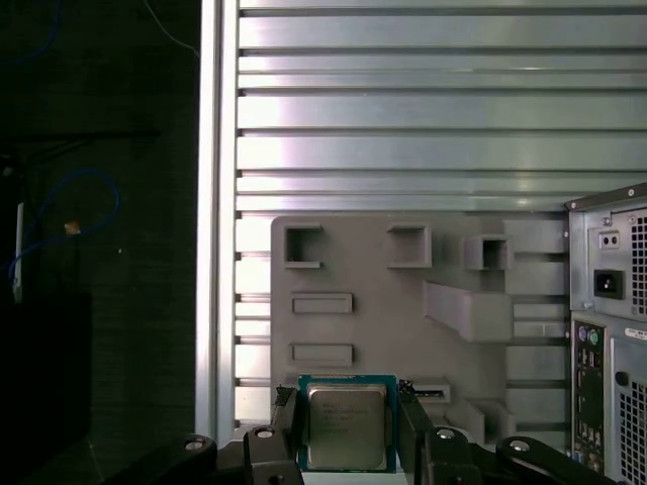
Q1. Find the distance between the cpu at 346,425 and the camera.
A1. roughly 0.141 m

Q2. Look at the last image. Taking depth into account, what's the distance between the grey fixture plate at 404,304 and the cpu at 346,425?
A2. roughly 0.239 m

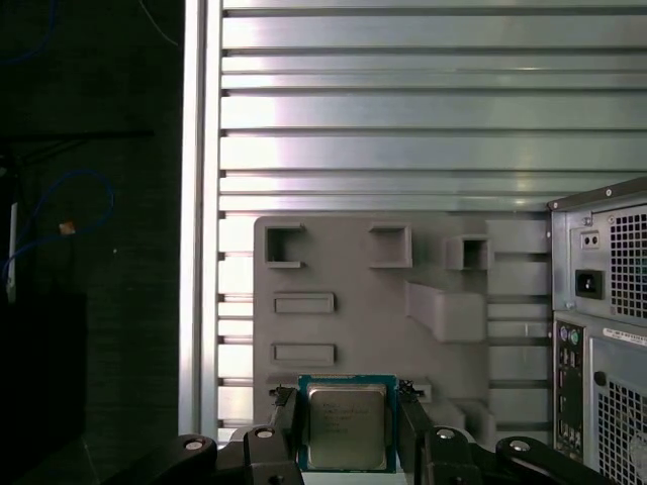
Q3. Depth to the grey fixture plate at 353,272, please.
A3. roughly 0.373 m

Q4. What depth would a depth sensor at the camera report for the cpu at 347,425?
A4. roughly 0.148 m

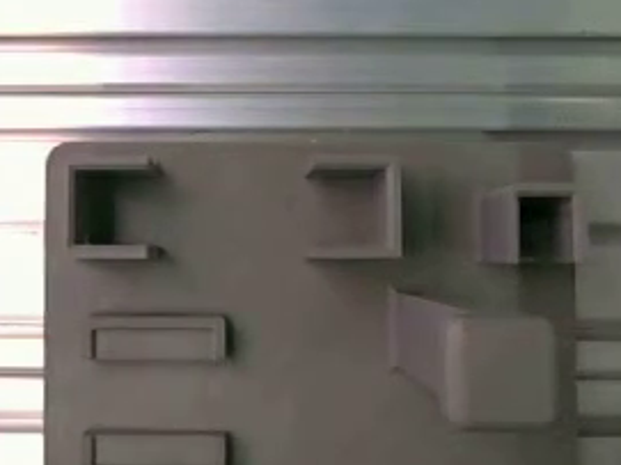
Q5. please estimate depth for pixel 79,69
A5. roughly 0.377 m

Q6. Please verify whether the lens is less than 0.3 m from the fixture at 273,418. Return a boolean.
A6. false

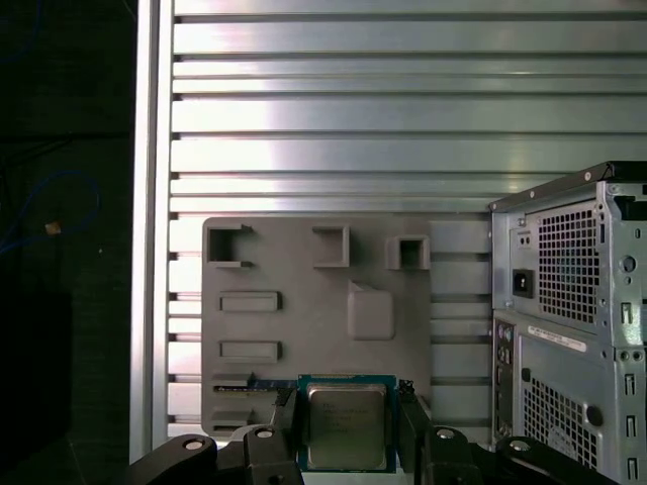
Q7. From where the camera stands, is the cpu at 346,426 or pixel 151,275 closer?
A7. the cpu at 346,426

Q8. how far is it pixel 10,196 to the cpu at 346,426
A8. roughly 1.510 m

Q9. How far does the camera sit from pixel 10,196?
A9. roughly 1.251 m

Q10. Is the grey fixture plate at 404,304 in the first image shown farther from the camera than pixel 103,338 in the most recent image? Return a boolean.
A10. false

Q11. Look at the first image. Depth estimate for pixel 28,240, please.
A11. roughly 1.236 m

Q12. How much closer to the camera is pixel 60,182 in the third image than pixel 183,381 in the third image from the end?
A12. 0.050 m

